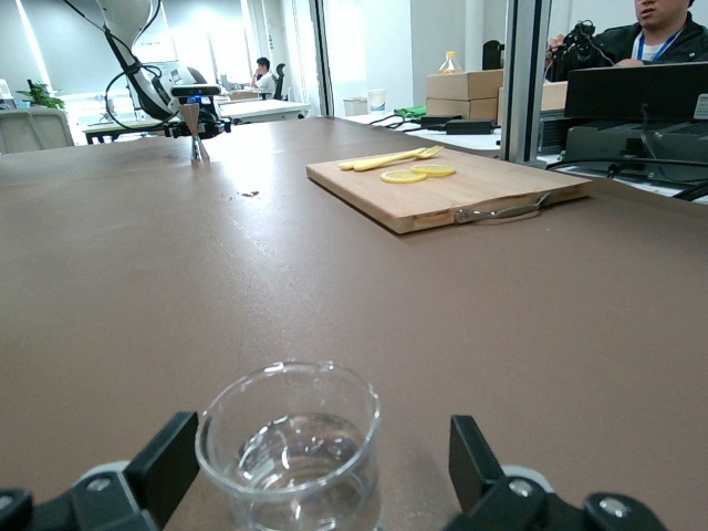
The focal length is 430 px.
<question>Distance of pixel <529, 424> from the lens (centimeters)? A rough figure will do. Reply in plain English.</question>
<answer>The z-distance from the camera to pixel <529, 424> is 18 centimeters.</answer>
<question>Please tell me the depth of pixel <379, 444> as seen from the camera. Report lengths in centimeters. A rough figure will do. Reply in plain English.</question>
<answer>Seen from the camera, pixel <379, 444> lies at a depth of 18 centimeters.</answer>
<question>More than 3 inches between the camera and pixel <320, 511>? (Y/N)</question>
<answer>Y</answer>
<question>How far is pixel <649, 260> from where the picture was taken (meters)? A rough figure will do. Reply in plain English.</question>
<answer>Along the camera's viewing axis, pixel <649, 260> is 0.32 meters out.</answer>
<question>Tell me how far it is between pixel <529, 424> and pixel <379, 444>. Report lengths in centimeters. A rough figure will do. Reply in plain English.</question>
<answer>The 3D distance between pixel <529, 424> and pixel <379, 444> comes to 6 centimeters.</answer>
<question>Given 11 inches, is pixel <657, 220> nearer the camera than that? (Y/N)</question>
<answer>N</answer>
